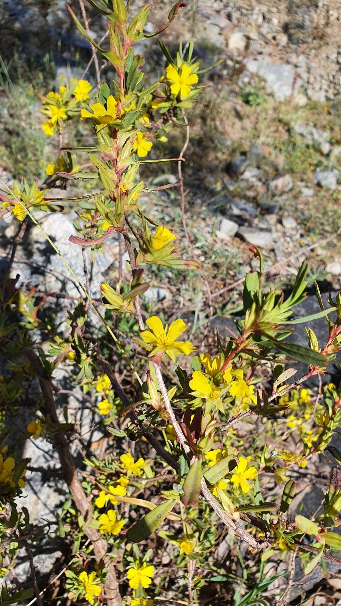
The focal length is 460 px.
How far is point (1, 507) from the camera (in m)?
0.32
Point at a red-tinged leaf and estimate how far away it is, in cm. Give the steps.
Pixel: (90, 240)
Opposite edges: (72, 243), (121, 230)
Size in pixels = √((121 - 72)² + (243 - 230)²) = 51 px
Actual size ≈ 2.8 cm
Depth = focal length × actual size / size in pixels = 460 × 2.8 / 51 = 25.3 cm
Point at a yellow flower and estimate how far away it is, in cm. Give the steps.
Pixel: (165, 338)
Opposite edges: (142, 330), (193, 349)
Size in pixels = √((193 - 142)² + (349 - 330)²) = 54 px
Actual size ≈ 2.9 cm
Depth = focal length × actual size / size in pixels = 460 × 2.9 / 54 = 24.7 cm
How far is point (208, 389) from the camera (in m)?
0.26
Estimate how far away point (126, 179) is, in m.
0.26
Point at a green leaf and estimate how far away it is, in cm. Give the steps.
Pixel: (297, 351)
Opposite edges: (260, 341), (327, 363)
Size in pixels = √((327 - 260)² + (363 - 341)²) = 71 px
Actual size ≈ 3.4 cm
Depth = focal length × actual size / size in pixels = 460 × 3.4 / 71 = 22.0 cm
